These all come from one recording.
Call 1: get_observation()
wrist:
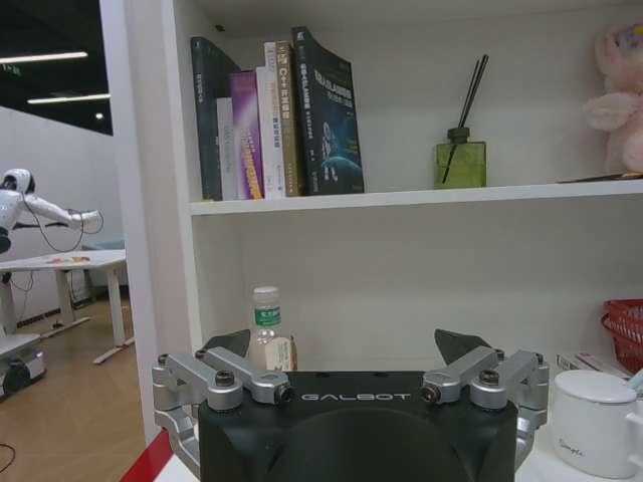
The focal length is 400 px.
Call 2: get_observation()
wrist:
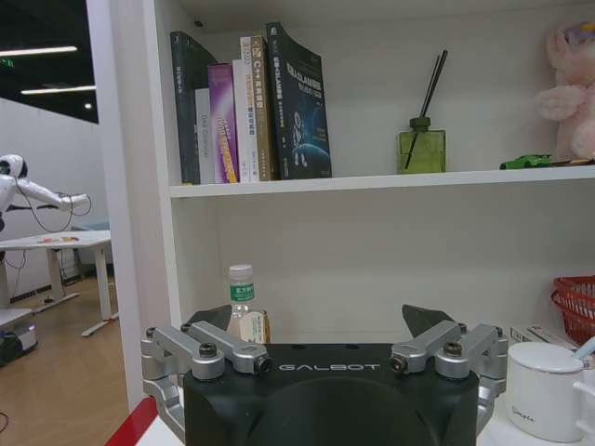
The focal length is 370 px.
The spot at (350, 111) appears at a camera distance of 31 inches.
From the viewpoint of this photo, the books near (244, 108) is 24 inches away.
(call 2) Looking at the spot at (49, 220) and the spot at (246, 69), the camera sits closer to the spot at (246, 69).
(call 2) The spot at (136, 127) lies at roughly 33 inches from the camera.
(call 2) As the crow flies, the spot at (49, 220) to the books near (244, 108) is 186 inches.
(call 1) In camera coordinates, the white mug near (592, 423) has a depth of 18 inches.
